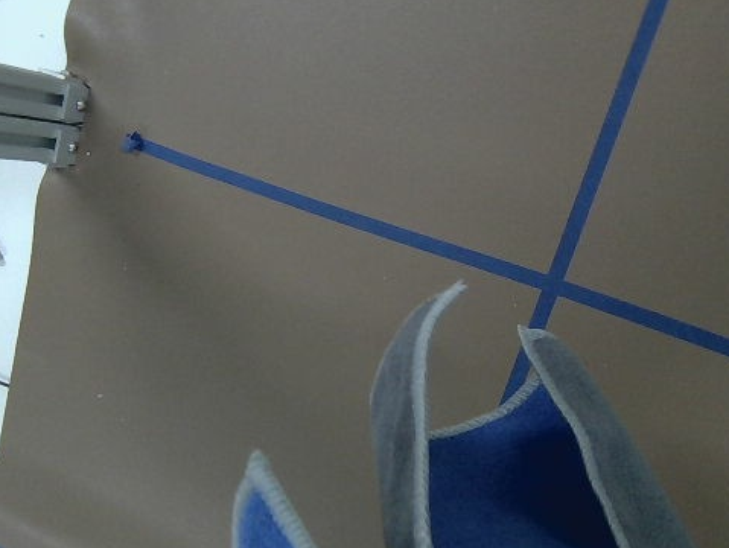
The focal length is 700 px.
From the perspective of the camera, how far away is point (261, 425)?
52.2 cm

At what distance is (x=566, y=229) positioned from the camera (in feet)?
1.415

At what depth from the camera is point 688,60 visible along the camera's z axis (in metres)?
0.400

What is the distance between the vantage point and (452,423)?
0.468 m

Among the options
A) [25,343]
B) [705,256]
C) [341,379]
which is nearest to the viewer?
[705,256]

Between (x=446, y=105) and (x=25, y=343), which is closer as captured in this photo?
(x=446, y=105)

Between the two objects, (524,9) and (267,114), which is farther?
(267,114)

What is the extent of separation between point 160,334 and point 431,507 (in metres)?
0.357

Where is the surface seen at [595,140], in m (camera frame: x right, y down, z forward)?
(0.137, -0.079, 0.421)

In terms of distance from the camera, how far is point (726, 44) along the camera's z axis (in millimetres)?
393

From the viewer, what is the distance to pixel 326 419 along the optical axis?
1.647 feet

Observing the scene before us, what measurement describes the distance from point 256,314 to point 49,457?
0.816 ft

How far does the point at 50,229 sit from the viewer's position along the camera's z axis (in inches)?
22.67

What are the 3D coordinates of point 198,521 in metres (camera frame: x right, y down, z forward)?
(-0.132, 0.197, 0.551)

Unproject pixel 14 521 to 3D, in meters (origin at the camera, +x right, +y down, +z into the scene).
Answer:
(-0.316, 0.223, 0.624)

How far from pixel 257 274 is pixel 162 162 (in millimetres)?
114

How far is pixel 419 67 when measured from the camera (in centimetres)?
45.5

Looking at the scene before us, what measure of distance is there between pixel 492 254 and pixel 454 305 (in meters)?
0.041

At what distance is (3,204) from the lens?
72.9 cm

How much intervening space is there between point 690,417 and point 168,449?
0.381 meters

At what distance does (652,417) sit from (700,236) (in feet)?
0.365

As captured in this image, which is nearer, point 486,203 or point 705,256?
point 705,256

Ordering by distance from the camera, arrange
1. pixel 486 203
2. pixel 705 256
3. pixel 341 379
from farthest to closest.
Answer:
pixel 341 379 → pixel 486 203 → pixel 705 256
